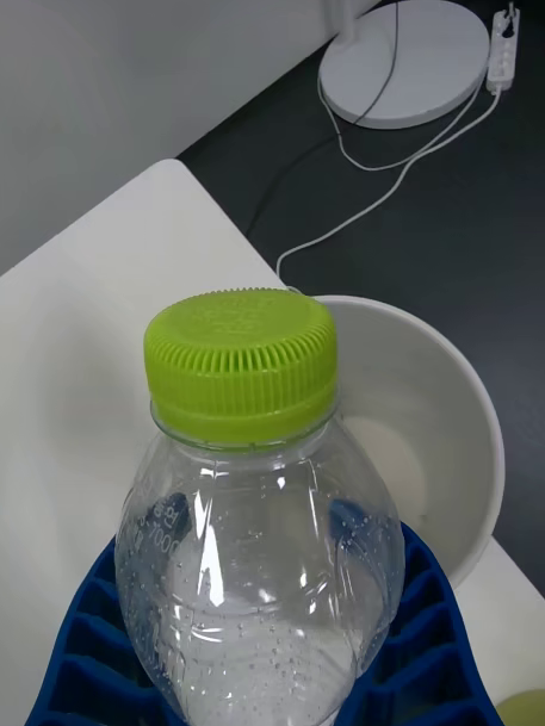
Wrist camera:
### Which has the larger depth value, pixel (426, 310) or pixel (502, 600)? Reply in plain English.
Pixel (426, 310) is further away.

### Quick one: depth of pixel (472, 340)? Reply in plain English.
Approximately 125 cm.

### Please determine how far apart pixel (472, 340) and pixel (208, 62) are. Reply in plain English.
About 125 cm.

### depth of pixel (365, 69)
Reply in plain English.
About 166 cm.

